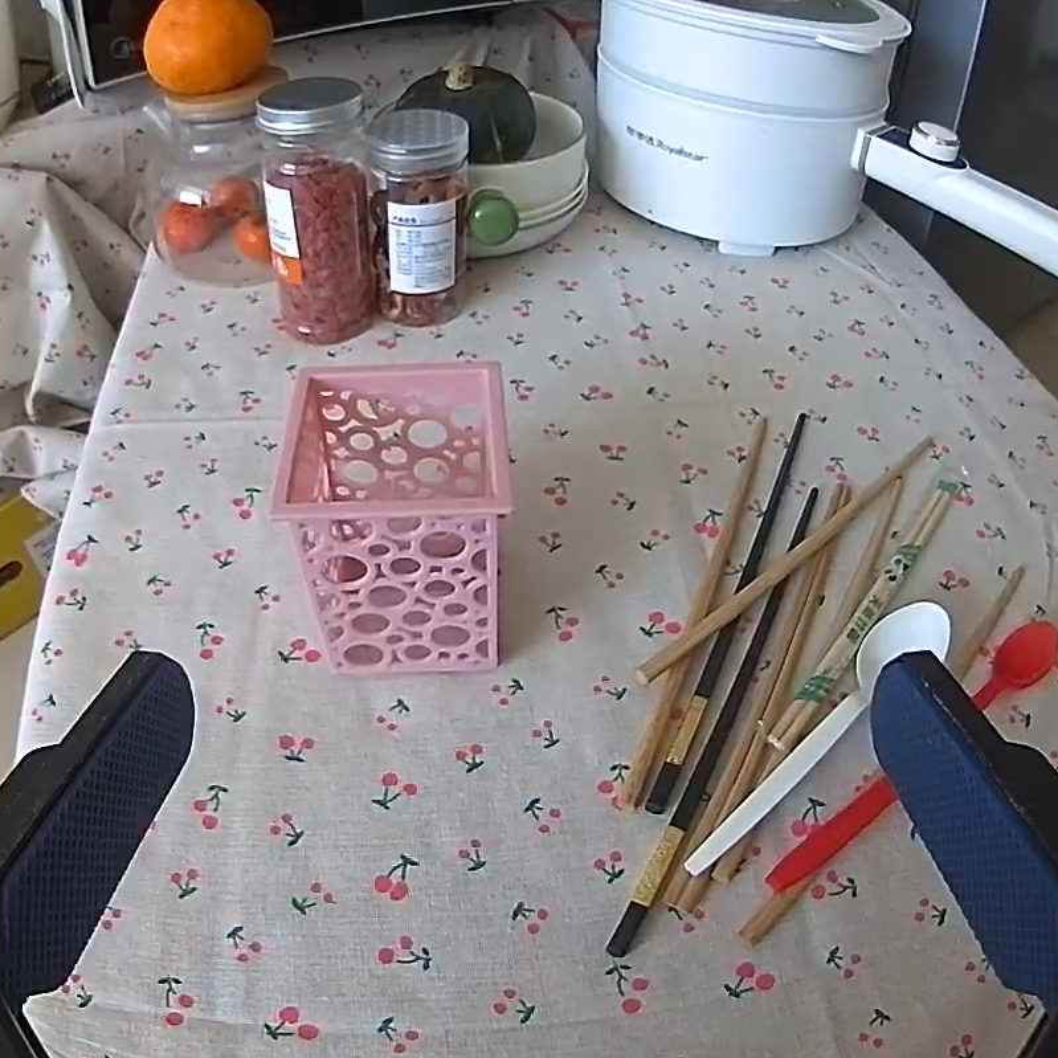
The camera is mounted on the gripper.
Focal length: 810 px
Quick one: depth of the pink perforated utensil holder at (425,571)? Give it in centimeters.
Depth: 28 cm.
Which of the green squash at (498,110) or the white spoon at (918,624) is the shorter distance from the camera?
The white spoon is closer to the camera.
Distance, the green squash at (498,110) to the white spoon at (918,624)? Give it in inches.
Approximately 16 in.
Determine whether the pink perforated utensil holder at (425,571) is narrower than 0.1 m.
Yes
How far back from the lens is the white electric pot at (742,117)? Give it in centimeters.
Close to 50 cm.
